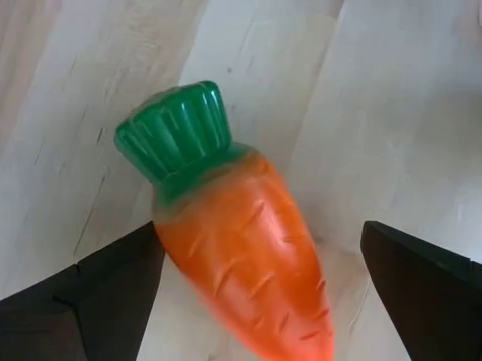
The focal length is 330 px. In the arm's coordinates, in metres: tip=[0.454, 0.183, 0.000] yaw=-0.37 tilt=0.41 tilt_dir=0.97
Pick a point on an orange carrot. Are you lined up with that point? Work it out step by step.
Orange carrot: pixel (243, 262)
Spot straight below the gripper: (272, 234)
Offset right in the image: about -0.013 m
Offset up in the image: about -0.003 m
Image right, in the arm's axes = (cos(yaw), sin(yaw)) = (cos(-0.37), sin(-0.37)) = (0.932, -0.362)
Image up, in the arm's axes = (-sin(yaw), cos(yaw)) = (0.362, 0.932)
Move = offset right * image right + offset up * image up = -0.013 * (0.932, -0.362) + (-0.003) * (0.362, 0.932) = (-0.013, 0.002) m
Target = tip + move = (0.454, 0.183) + (-0.013, 0.002) = (0.441, 0.185) m
Distance to move = sqrt((-0.013)^2 + 0.002^2) = 0.013 m
Lined up (within 0.02 m)? 0.013 < 0.02, so yes
